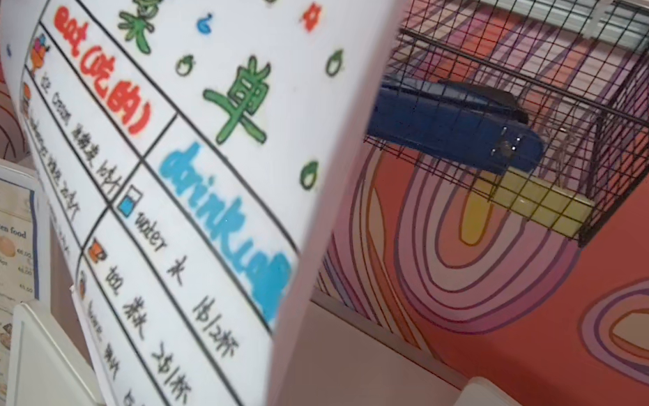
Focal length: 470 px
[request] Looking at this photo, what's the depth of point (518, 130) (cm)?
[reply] 33.7cm
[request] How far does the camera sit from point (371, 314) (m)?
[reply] 0.725m
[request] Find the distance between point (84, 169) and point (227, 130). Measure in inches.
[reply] 2.5in
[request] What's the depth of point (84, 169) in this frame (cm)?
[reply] 15.2cm
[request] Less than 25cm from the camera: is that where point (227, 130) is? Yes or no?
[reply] yes
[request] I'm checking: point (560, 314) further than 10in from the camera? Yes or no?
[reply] yes
